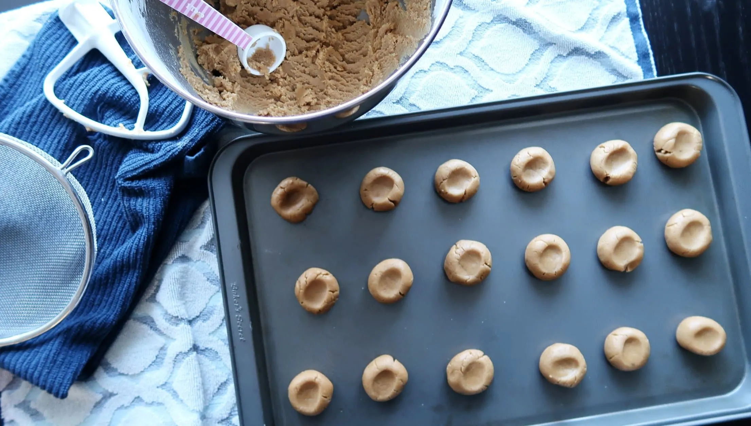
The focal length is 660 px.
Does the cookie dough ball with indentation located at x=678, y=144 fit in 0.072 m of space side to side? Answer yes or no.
Yes.
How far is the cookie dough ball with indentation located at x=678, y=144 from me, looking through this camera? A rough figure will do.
Roughly 0.54 m.
